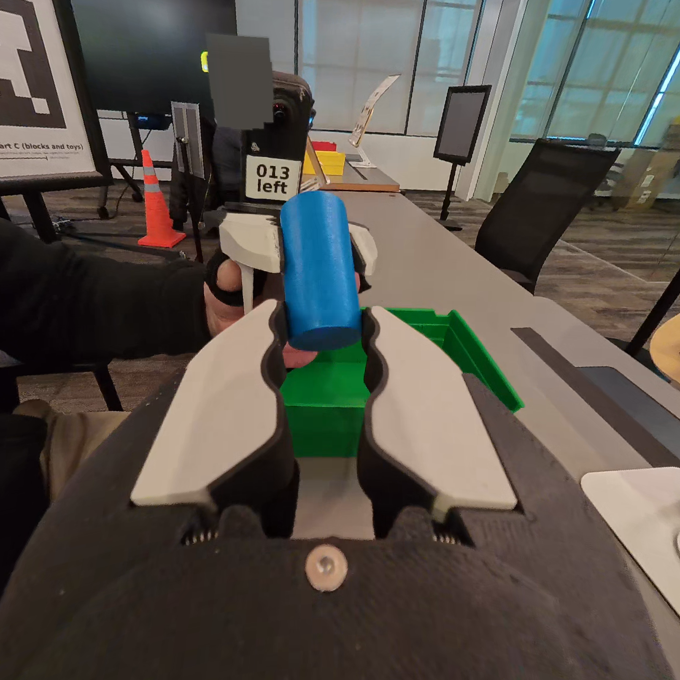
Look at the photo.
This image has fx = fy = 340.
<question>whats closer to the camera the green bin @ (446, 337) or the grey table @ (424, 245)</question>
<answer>the green bin</answer>
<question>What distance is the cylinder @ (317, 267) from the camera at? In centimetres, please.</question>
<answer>approximately 12.8 centimetres</answer>
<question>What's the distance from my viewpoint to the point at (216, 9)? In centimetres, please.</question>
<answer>approximately 268.5 centimetres</answer>
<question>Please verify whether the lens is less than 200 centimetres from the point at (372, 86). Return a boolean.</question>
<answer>false</answer>
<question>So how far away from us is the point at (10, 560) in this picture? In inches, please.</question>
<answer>approximately 10.6 inches</answer>
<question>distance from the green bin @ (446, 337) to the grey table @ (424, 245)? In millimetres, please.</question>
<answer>approximately 664 millimetres</answer>
